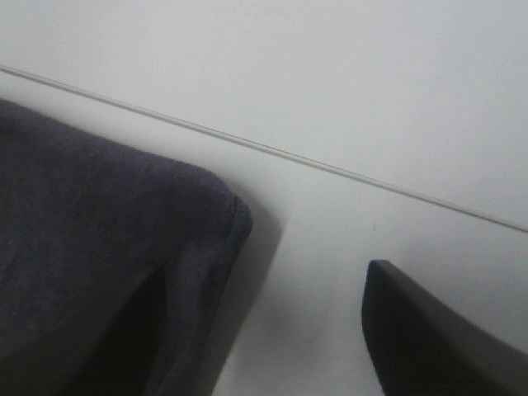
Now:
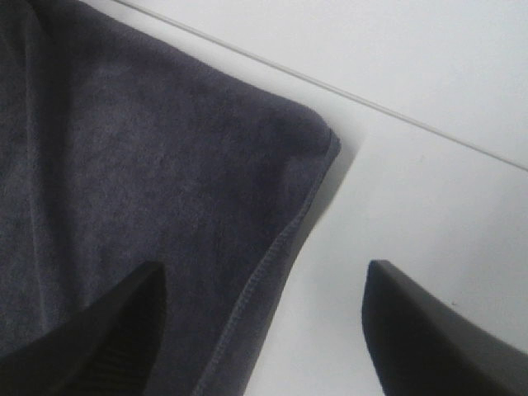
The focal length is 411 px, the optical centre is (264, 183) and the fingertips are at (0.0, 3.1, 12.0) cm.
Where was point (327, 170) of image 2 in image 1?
[233, 261]
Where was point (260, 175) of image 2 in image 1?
[145, 276]
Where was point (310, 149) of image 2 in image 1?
[211, 230]
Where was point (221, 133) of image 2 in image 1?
[85, 219]
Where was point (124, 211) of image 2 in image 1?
out of view
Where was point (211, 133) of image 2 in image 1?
[72, 220]
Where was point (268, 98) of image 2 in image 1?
[149, 163]
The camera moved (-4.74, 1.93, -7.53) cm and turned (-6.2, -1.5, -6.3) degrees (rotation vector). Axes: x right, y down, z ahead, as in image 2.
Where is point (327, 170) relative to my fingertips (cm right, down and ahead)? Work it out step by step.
In image 1: (233, 261)
Lens distortion: small
Without the rotation = (233, 261) rotated by (6.2, 1.5, 6.3) degrees = (238, 212)
Parallax in x = 238 - 327 = -89 px
Pixels from centre = 238 - 264 = -26 px
Depth = (focal length * move right - pixels from centre * move ahead) / parallax = (411 * (-4.74) - (-26) * (-7.53)) / (-89) = (-1948.14 - 195.78) / (-89) = -2143.92 / (-89) = 24.1 cm
Right of the camera = (x - centre x) * depth / focal length = (327 - 264) * 24.1 / 411 = 3.7 cm
Down from the camera = (y - centre y) * depth / focal length = (170 - 183) * 24.1 / 411 = -0.8 cm
Offset = (right, down, depth) - fingertips = (3.7, -0.8, 24.1) - (0.0, 3.1, 12.0) = (3.7, -3.9, 12.1) cm
Between the fingers? no
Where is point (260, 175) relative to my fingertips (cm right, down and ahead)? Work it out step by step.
In image 1: (145, 276)
Lens distortion: small
Without the rotation = (145, 276) rotated by (6.2, 1.5, 6.3) degrees = (152, 217)
Parallax in x = 152 - 260 = -108 px
Pixels from centre = 152 - 264 = -112 px
Depth = (focal length * move right - pixels from centre * move ahead) / parallax = (411 * (-4.74) - (-112) * (-7.53)) / (-108) = (-1948.14 - 843.36) / (-108) = -2791.5 / (-108) = 25.8 cm
Right of the camera = (x - centre x) * depth / focal length = (260 - 264) * 25.8 / 411 = -0.3 cm
Down from the camera = (y - centre y) * depth / focal length = (175 - 183) * 25.8 / 411 = -0.5 cm
Offset = (right, down, depth) - fingertips = (-0.3, -0.5, 25.8) - (0.0, 3.1, 12.0) = (-0.3, -3.6, 13.8) cm
Between the fingers? no
